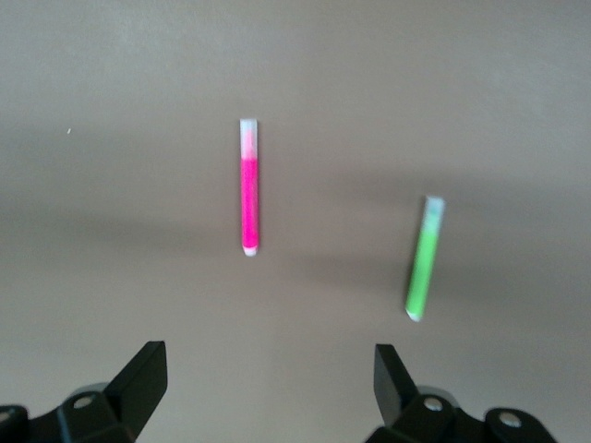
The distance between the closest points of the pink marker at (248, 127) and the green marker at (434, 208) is 0.162 m.
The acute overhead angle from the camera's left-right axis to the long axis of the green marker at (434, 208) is 86 degrees.
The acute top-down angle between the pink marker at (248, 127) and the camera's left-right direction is 88 degrees.
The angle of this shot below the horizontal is 72 degrees.
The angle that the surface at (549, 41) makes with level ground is 0 degrees.
